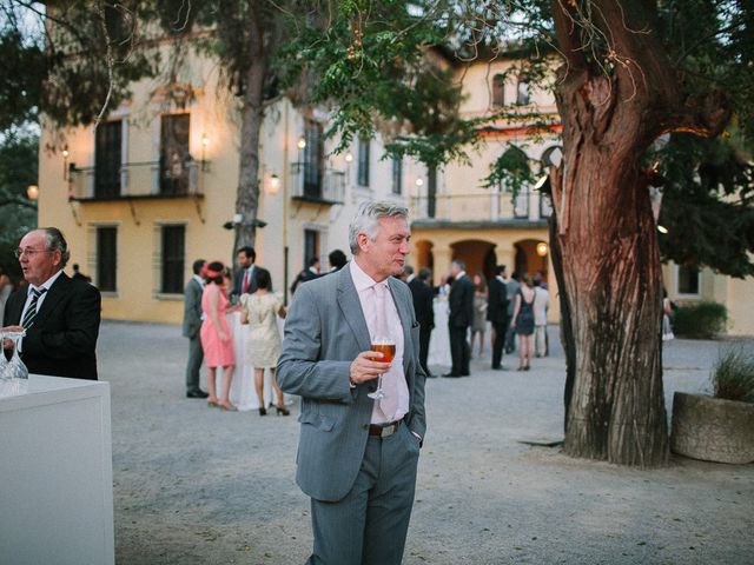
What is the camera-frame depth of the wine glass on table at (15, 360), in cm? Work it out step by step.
Edges: (16, 331), (15, 379)
True size across the view ~ 20.9 cm
Apparent size = sqrt((16 - 15)**2 + (379 - 331)**2) = 48 px
Focal length ~ 760 px
Distance = focal length * true size / apparent size = 760 * 20.9 / 48 = 330.9 cm
